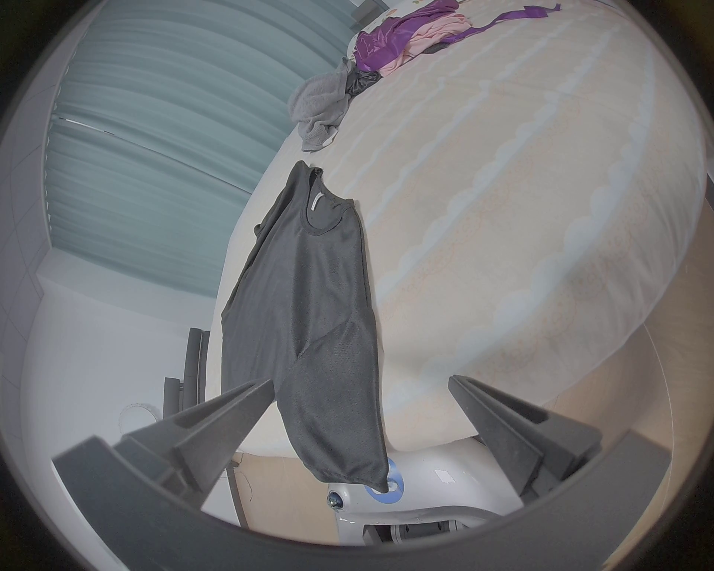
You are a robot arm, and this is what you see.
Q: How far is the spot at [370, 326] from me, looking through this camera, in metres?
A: Looks like 0.147 m.
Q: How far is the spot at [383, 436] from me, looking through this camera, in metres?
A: Looks like 0.121 m.
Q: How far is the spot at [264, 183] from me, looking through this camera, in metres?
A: Looks like 0.865 m.
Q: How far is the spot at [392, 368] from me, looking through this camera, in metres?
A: Looks like 0.128 m.
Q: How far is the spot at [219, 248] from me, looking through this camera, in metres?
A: Looks like 1.713 m.
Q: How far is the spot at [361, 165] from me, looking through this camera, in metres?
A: Looks like 0.235 m.
